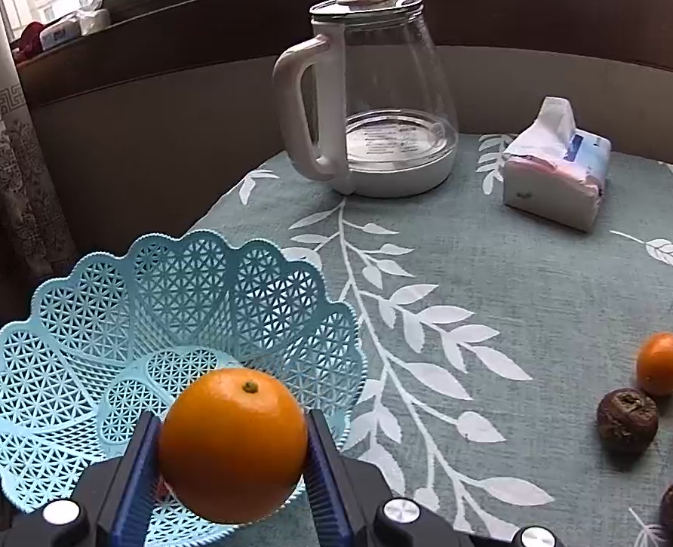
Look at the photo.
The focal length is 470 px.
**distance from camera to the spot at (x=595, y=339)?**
28.1 centimeters

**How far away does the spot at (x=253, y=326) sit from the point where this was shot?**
30.1 centimeters

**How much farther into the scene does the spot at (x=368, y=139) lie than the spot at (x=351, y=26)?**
8.9 centimeters

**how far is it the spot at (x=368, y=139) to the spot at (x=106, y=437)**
36.4 centimeters

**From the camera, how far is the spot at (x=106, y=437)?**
24.0 centimeters

